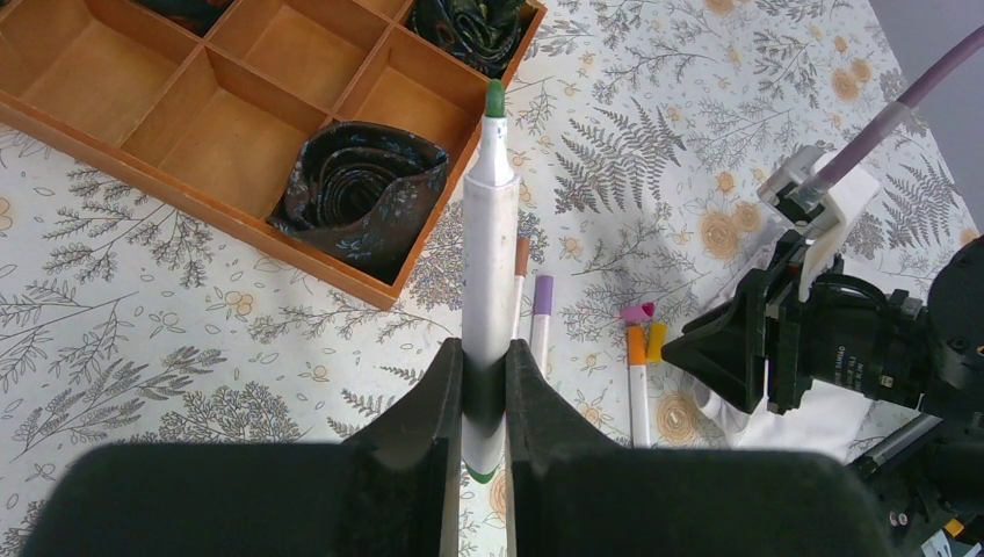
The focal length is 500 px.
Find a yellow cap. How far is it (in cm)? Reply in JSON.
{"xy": [657, 327], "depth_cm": 40.6}
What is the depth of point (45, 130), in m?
0.27
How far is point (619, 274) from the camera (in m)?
0.41
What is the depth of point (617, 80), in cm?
45.5
